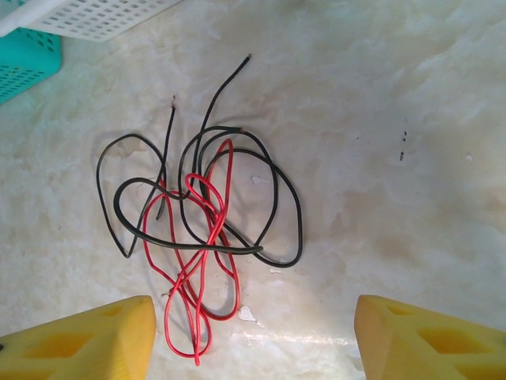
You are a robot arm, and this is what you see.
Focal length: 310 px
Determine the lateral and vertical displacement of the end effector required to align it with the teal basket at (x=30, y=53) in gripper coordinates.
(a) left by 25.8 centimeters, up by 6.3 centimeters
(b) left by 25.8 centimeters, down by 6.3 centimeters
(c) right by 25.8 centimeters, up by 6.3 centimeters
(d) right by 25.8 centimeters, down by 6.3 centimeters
a

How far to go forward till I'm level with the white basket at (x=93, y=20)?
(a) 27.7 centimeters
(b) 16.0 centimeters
a

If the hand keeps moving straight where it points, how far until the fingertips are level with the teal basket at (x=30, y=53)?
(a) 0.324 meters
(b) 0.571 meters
a

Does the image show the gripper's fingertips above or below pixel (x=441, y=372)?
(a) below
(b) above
b

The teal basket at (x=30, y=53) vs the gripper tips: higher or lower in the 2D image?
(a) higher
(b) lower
a

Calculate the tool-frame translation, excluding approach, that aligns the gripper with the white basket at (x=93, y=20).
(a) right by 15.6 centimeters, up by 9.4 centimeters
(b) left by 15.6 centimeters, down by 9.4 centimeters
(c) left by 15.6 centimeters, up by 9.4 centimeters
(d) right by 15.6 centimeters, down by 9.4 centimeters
c

